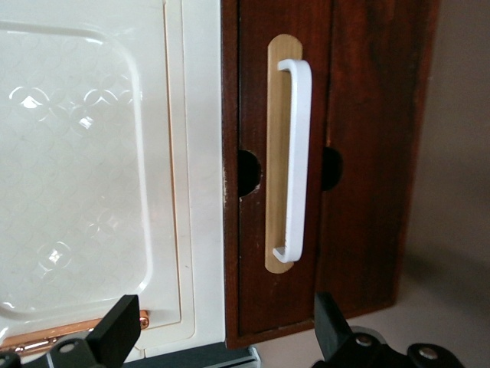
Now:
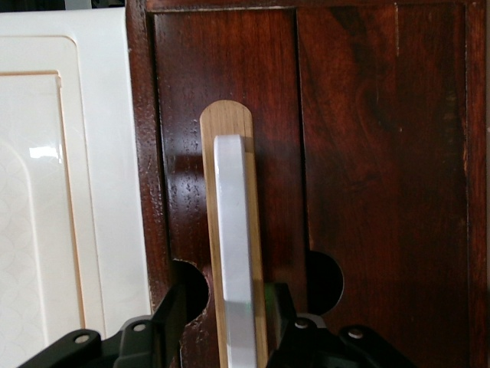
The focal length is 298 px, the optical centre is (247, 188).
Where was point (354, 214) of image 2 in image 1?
[354, 124]
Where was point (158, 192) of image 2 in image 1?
[235, 97]
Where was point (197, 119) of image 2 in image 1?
[265, 46]
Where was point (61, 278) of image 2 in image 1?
[156, 160]
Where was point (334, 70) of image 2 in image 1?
[354, 24]
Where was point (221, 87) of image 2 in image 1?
[284, 24]
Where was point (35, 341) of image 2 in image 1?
[133, 209]
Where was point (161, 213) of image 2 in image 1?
[236, 113]
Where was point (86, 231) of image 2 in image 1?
[179, 124]
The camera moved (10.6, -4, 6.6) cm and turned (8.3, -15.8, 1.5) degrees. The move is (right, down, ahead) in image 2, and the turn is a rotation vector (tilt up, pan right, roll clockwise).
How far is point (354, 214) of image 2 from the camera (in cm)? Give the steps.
Match in image 1: (354, 124)
Lens distortion: small
With the camera's turn undone = (354, 124) rotated by (-8.3, 15.8, -1.5) degrees = (455, 158)
Shift in x = 455 − 354 = 101 px
Pixels from centre = 455 − 247 = 208 px
Depth = (focal length × move right − pixels from centre × move ahead) / shift = (298 × 10.6 − 208 × 6.6) / 101 = (3158.8 − 1372.8) / 101 = 1786 / 101 = 17.7 cm
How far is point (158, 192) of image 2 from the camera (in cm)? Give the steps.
Match in image 1: (235, 97)
Lens distortion: small
With the camera's turn undone = (235, 97) rotated by (-8.3, 15.8, -1.5) degrees = (316, 140)
Shift in x = 316 − 158 = 158 px
Pixels from centre = 316 − 247 = 69 px
Depth = (focal length × move right − pixels from centre × move ahead) / shift = (298 × 10.6 − 69 × 6.6) / 158 = (3158.8 − 455.4) / 158 = 2703.4 / 158 = 17.1 cm
